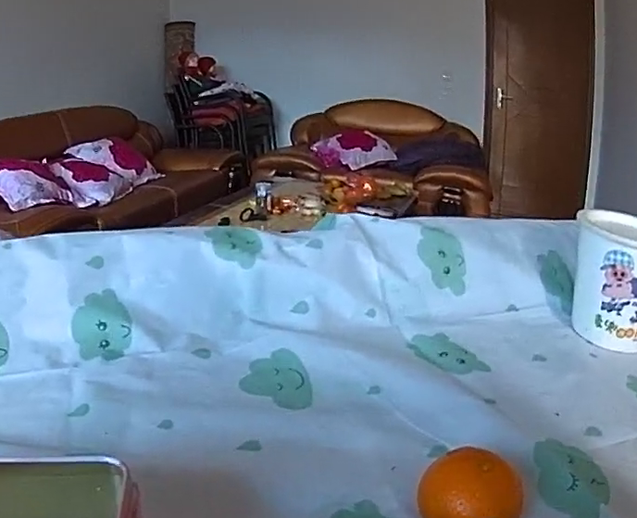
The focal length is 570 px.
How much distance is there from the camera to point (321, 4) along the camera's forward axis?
14.035 ft

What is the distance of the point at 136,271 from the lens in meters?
0.410

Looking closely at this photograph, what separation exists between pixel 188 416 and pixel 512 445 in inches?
7.08

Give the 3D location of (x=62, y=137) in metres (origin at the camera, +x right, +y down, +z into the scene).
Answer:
(-1.426, -0.746, 2.974)

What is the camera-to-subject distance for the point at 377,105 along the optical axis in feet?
13.444

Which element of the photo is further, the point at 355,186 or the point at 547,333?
the point at 355,186

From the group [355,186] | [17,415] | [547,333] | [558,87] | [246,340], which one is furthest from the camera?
[558,87]

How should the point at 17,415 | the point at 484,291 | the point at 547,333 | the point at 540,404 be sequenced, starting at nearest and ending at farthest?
the point at 17,415 → the point at 540,404 → the point at 547,333 → the point at 484,291

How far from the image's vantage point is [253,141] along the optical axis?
4.278 metres

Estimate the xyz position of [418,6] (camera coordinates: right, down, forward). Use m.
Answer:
(0.836, -2.001, 4.132)

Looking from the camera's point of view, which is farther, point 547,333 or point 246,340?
point 547,333

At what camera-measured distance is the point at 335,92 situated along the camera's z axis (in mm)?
4439

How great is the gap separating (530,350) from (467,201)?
3139 millimetres

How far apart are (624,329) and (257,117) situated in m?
4.160

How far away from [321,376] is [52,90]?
352.4cm

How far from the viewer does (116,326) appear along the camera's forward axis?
379mm

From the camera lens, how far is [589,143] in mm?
4128

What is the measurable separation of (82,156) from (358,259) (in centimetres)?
281.6

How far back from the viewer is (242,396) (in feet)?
1.074

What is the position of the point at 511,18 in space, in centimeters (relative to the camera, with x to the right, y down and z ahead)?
(155.8, -192.9, 401.4)

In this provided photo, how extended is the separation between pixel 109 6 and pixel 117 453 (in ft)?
13.877

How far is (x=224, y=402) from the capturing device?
0.320m

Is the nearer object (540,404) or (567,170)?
(540,404)
